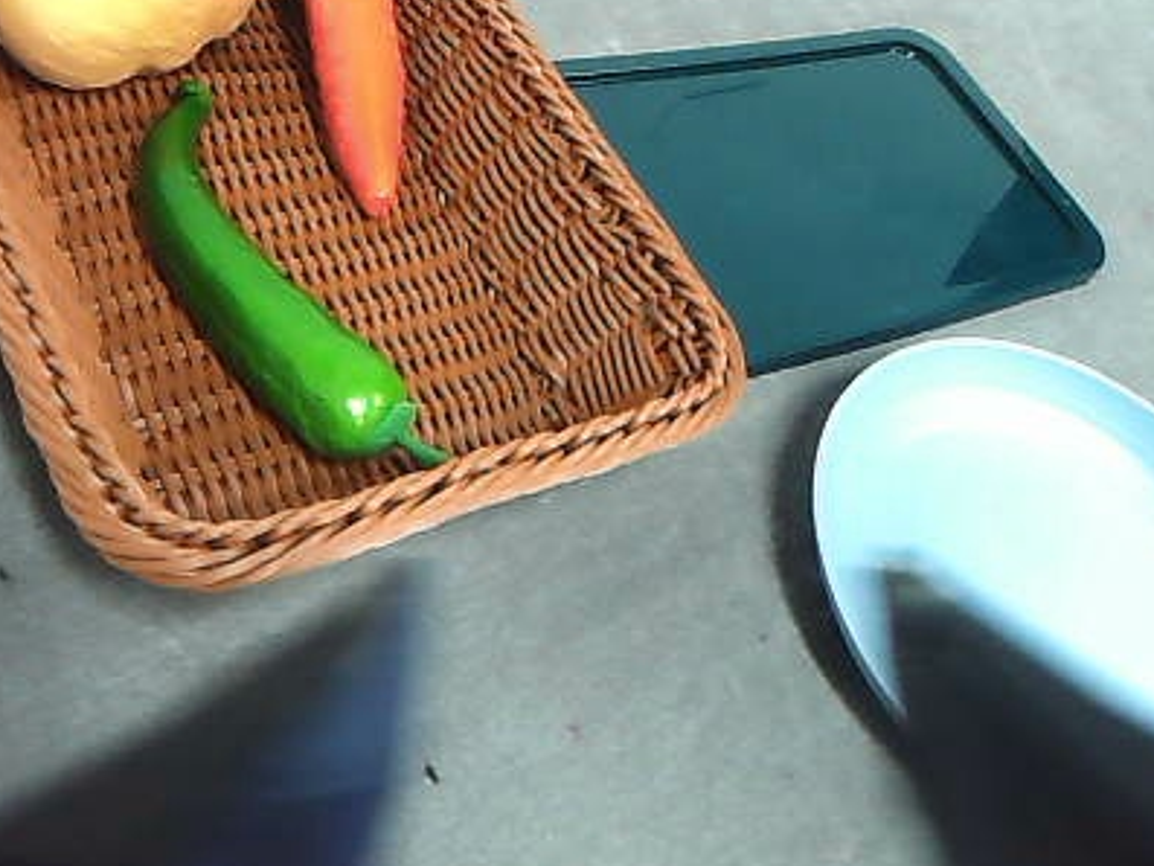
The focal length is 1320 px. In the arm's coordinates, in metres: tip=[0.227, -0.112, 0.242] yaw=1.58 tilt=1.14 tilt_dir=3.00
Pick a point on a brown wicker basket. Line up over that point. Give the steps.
Brown wicker basket: pixel (638, 254)
Spot straight below the gripper: below the picture
Gap right in the picture ≈ 0.050 m
Gap up in the picture ≈ 0.235 m
Picture right, in the arm's axes = (cos(yaw), sin(yaw)) = (cos(1.58), sin(1.58)) = (-0.009, 1.000)
Picture up, in the arm's axes = (-sin(yaw), cos(yaw)) = (-1.000, -0.009)
Move = gap right × picture right + gap up × picture up = 0.050 × (-0.009, 1.000) + 0.235 × (-1.000, -0.009) = (-0.235, 0.048) m
Target = tip + move = (0.227, -0.112) + (-0.235, 0.048) = (-0.008, -0.064) m
Distance to move = √((-0.235)² + 0.048²) = 0.240 m
Lined up already (within 0.02 m)? 0.240 ≥ 0.02, so no
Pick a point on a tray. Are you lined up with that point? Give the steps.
Tray: pixel (821, 187)
Spot straight below the gripper: below the picture
Gap right in the picture ≈ 0.149 m
Gap up in the picture ≈ 0.362 m
Picture right, in the arm's axes = (cos(yaw), sin(yaw)) = (cos(1.58), sin(1.58)) = (-0.009, 1.000)
Picture up, in the arm's axes = (-sin(yaw), cos(yaw)) = (-1.000, -0.009)
Move = gap right × picture right + gap up × picture up = 0.149 × (-0.009, 1.000) + 0.362 × (-1.000, -0.009) = (-0.363, 0.146) m
Target = tip + move = (0.227, -0.112) + (-0.363, 0.146) = (-0.136, 0.034) m
Distance to move = √((-0.363)² + 0.146²) = 0.391 m
Lined up (within 0.02 m)? 0.391 ≥ 0.02, so no
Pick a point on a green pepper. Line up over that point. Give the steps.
Green pepper: pixel (260, 294)
Spot straight below the gripper: below the picture
Gap right in the picture ≈ -0.059 m
Gap up in the picture ≈ 0.200 m
Picture right, in the arm's axes = (cos(yaw), sin(yaw)) = (cos(1.58), sin(1.58)) = (-0.009, 1.000)
Picture up, in the arm's axes = (-sin(yaw), cos(yaw)) = (-1.000, -0.009)
Move = gap right × picture right + gap up × picture up = -0.059 × (-0.009, 1.000) + 0.200 × (-1.000, -0.009) = (-0.199, -0.061) m
Target = tip + move = (0.227, -0.112) + (-0.199, -0.061) = (0.028, -0.173) m
Distance to move = √((-0.199)² + (-0.061)²) = 0.208 m
Lined up already (within 0.02 m)? 0.208 ≥ 0.02, so no
